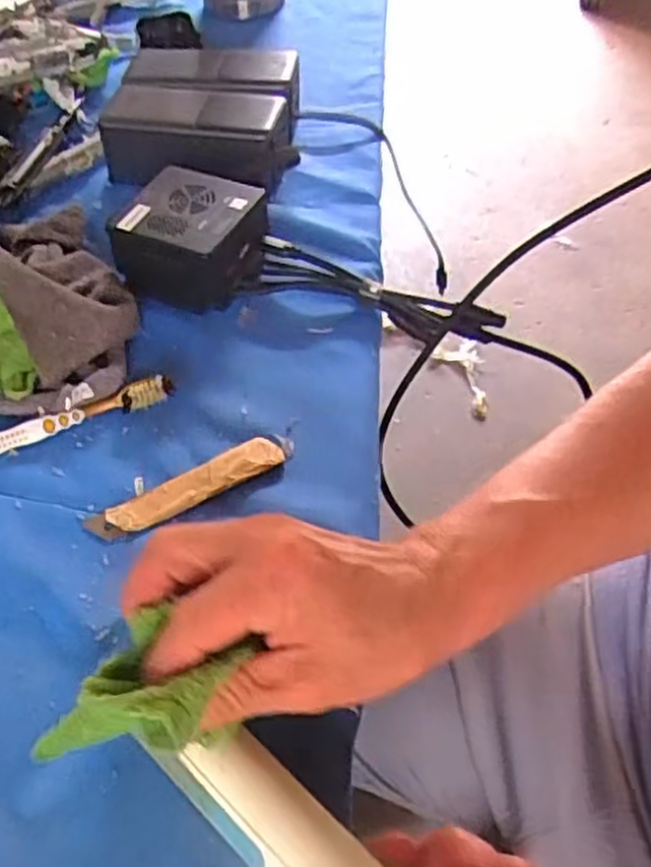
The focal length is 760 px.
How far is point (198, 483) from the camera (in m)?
0.397
